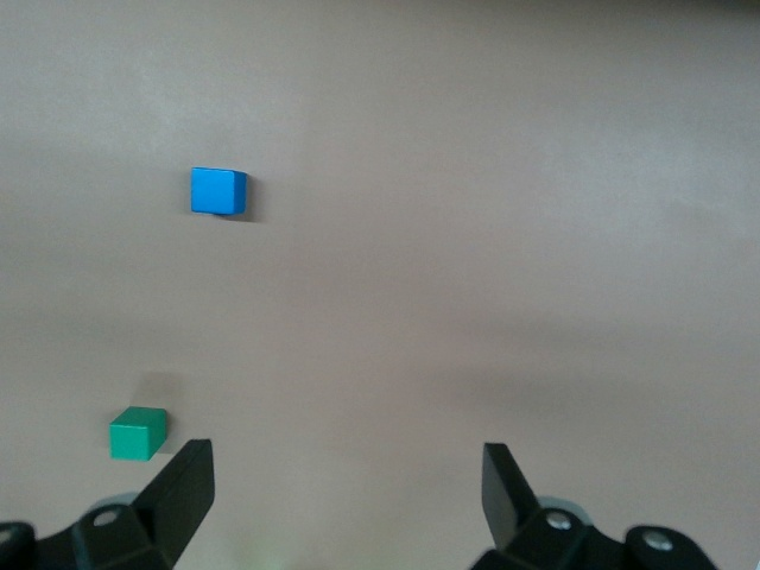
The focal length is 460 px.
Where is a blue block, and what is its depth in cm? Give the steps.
Pixel: (217, 190)
Endpoints: (192, 190), (245, 192)
Size in pixels = √((245 − 192)² + (192 − 190)²) = 53 px
True size ≈ 5.8 cm
Distance from the camera = focal length × true size ÷ size in pixels = 460 × 5.8 ÷ 53 = 50.3 cm
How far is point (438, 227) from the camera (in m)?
0.570
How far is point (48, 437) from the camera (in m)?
0.612
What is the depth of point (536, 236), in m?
0.575
